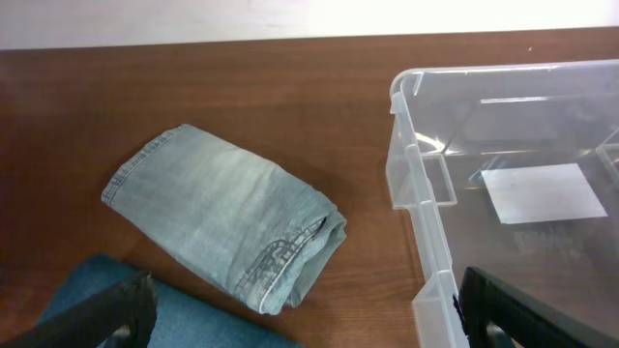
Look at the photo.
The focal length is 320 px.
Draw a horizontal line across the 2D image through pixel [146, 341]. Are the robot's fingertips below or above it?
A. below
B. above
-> B
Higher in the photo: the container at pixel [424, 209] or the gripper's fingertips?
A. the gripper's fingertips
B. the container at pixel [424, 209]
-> B
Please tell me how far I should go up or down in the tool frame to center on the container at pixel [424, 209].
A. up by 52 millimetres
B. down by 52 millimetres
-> B
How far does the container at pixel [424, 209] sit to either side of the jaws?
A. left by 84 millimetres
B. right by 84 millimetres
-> B
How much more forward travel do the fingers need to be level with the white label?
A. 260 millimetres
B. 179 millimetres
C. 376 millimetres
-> A
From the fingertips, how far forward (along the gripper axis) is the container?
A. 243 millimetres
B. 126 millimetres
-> B
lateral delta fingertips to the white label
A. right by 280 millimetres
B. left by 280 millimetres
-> A
